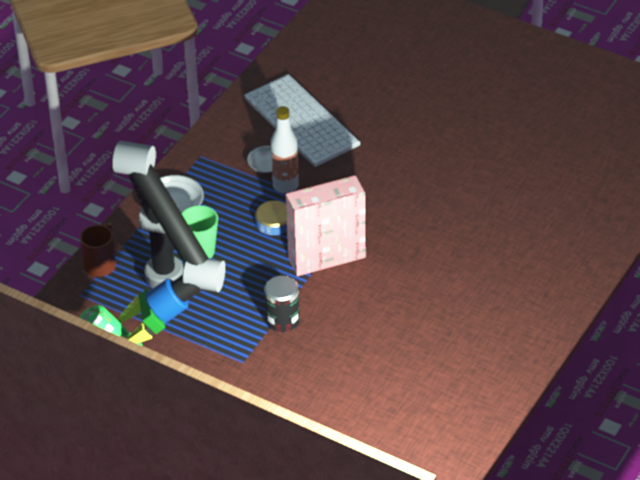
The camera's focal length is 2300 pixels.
what depth is the can located at (282, 304) at
[metres] Roughly is fine. Reply in plain English.
The can located at (282, 304) sits about 5.0 meters away.
Tell me the distance between the camera and the mug located at (98, 250). [metres] Roughly is fine. Reply in plain English.
Its depth is about 5.1 meters.
I'd like the distance from the camera to point (344, 247). [metres] Roughly is fine. Reply in plain English.
It's roughly 5.2 meters from the lens.
From where this photo was taken, how far away is the cup located at (203, 226)? [metres] Roughly is fine. Reply in plain English.
It's roughly 5.2 meters from the lens.
Looking at this photo, would you say point (569, 444) is nearer to the camera than point (159, 451)? Answer yes or no.
No.
